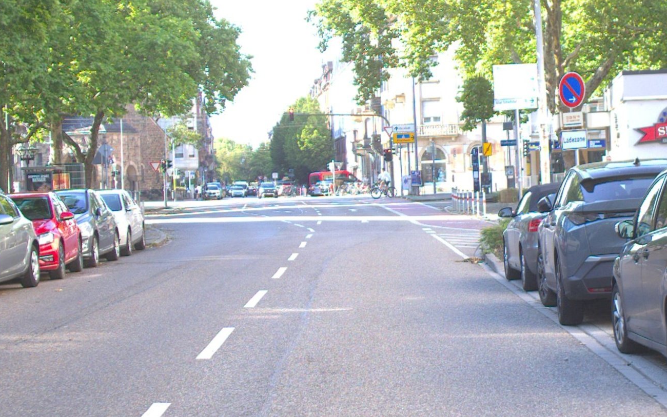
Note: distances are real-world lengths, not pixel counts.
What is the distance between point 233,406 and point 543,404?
209 centimetres

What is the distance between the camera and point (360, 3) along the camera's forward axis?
74253 millimetres

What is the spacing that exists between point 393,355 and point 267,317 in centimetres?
424

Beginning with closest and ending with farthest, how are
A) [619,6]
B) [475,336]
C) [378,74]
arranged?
[475,336] < [619,6] < [378,74]

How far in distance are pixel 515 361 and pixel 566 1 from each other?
57.1 metres

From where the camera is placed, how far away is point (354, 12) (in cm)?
7257

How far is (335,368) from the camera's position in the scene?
1409 centimetres

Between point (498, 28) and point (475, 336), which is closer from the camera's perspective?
point (475, 336)

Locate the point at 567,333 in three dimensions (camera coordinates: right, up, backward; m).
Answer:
(2.31, -1.22, -17.25)

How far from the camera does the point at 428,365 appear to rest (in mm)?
14300

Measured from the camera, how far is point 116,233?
33755mm

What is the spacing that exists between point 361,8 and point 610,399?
60811 mm

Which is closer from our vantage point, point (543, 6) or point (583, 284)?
point (583, 284)

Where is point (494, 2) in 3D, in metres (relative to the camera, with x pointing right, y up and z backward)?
(5.78, 7.35, -62.89)

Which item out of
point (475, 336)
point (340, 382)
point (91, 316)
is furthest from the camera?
point (91, 316)

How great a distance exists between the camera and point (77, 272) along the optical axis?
93.2 ft

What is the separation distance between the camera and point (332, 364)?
1432 centimetres

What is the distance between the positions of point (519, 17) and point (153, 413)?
5141cm

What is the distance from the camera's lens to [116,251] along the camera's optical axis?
3368 centimetres

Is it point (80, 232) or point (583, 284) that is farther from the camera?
point (80, 232)

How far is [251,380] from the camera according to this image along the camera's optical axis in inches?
518

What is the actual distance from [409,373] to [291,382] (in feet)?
3.56

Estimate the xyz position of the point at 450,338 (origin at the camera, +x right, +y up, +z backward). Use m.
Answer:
(1.11, -1.23, -16.69)
